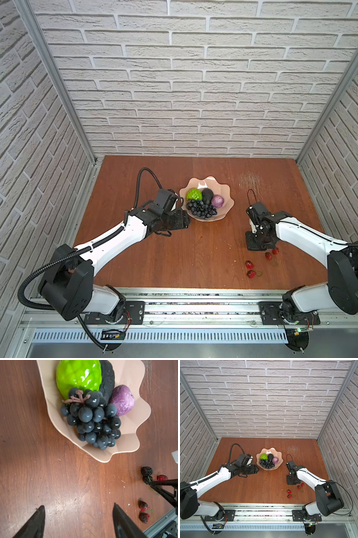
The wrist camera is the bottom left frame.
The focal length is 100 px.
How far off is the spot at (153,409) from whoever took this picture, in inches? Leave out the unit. 15.9
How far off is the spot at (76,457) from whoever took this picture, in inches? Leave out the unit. 8.7
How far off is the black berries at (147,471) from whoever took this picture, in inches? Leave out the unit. 13.3
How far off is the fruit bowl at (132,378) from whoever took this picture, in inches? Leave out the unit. 10.7
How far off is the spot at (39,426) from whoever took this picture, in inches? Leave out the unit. 7.2
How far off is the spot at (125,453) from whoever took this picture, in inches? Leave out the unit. 12.2
